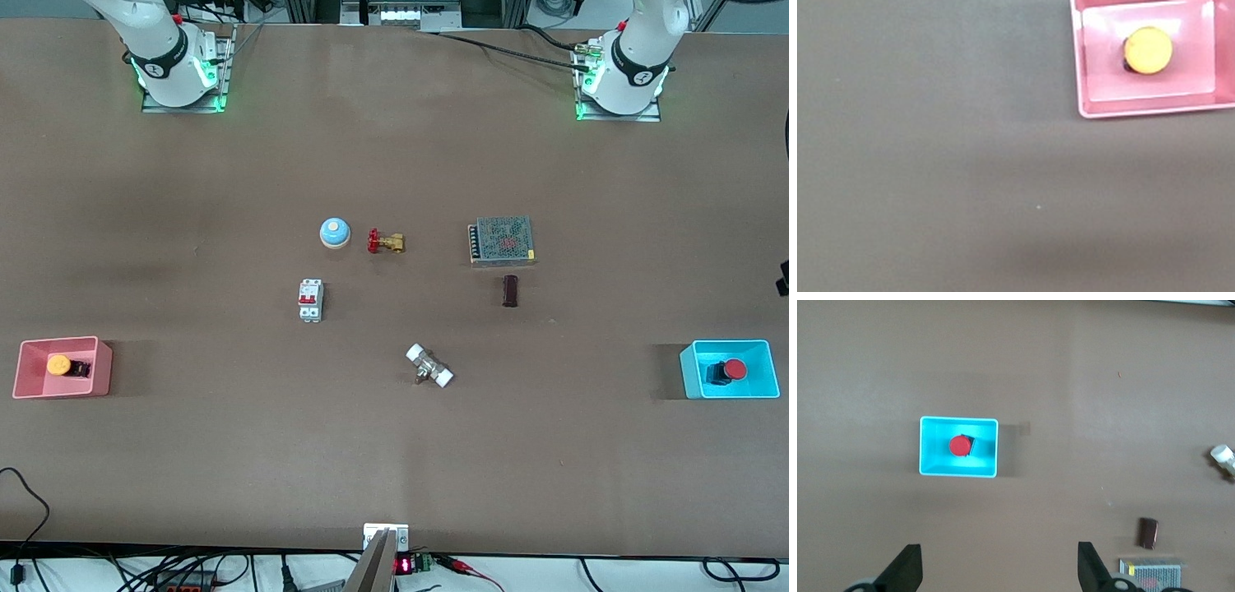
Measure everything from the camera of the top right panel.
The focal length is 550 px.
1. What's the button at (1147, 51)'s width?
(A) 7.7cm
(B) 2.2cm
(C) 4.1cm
C
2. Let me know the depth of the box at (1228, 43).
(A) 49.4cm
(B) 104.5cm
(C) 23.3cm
A
